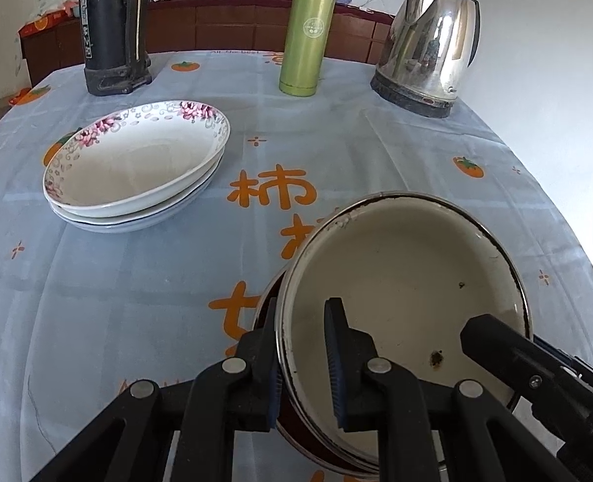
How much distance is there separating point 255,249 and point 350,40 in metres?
2.07

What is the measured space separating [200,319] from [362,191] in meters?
0.19

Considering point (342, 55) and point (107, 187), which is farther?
point (342, 55)

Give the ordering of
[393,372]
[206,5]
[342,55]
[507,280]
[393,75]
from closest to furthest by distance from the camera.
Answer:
1. [393,372]
2. [507,280]
3. [393,75]
4. [206,5]
5. [342,55]

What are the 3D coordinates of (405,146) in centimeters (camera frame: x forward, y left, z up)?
(36.0, -14.0, 12.1)

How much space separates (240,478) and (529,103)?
6.714 ft

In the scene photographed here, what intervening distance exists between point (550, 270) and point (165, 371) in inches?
15.37

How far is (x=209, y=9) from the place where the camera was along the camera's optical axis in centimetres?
147.7

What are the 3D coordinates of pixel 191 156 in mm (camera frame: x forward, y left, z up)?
(270, 101, 80)

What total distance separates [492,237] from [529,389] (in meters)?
0.07

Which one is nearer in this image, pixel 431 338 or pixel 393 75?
pixel 431 338

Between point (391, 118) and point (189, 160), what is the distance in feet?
0.98

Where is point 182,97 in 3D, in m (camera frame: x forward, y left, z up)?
(0.374, 0.163, 0.202)

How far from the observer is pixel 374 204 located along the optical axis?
4.58 inches

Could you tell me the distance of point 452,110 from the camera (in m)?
0.49

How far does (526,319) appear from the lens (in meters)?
0.10

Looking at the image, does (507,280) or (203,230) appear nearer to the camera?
(507,280)

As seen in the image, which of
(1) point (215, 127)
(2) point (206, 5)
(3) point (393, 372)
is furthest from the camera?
(2) point (206, 5)

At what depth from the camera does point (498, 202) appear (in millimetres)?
320

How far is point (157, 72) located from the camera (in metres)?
0.43

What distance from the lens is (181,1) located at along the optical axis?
1408 millimetres

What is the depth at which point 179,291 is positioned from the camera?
198 mm

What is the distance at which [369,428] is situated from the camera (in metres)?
0.07
